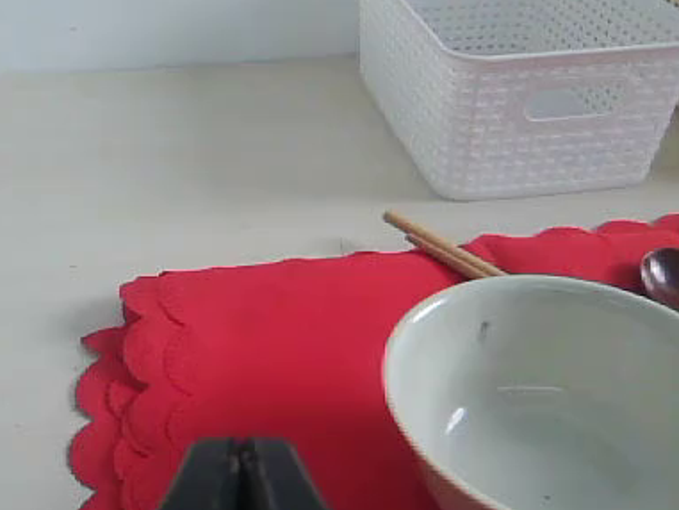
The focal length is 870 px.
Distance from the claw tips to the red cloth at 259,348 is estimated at 27 centimeters.
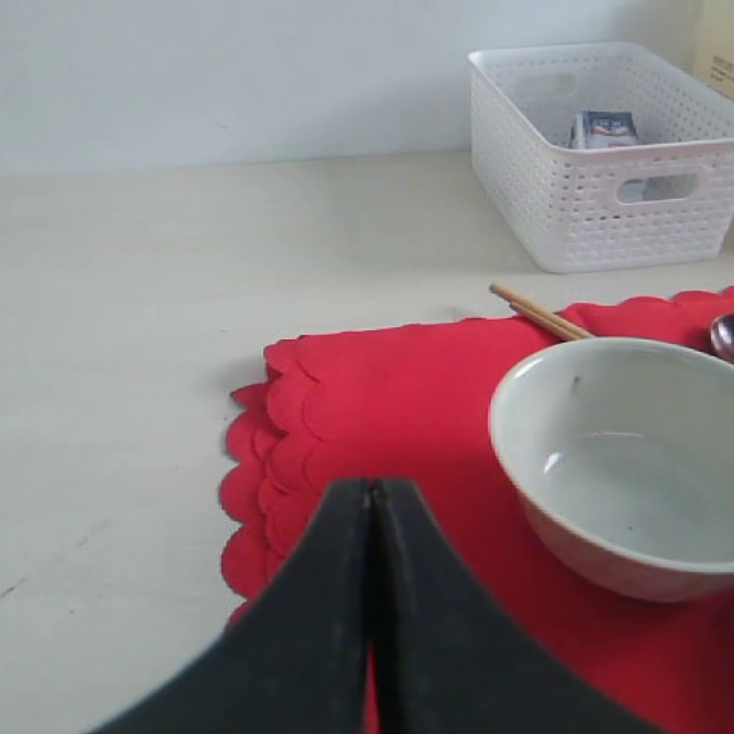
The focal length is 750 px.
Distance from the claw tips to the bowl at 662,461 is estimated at 27 centimeters.
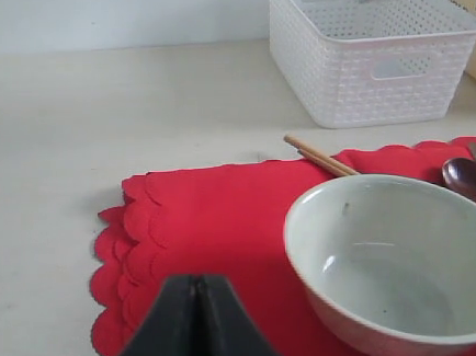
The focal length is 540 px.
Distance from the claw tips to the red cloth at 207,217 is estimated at 27 centimeters.
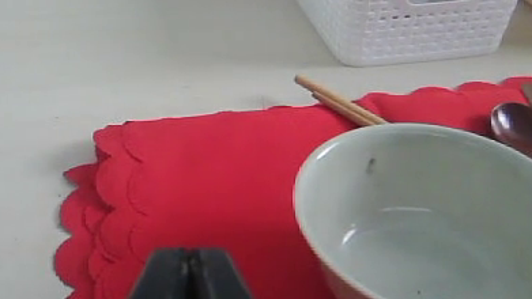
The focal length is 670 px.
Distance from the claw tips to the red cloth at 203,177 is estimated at 27 centimeters.
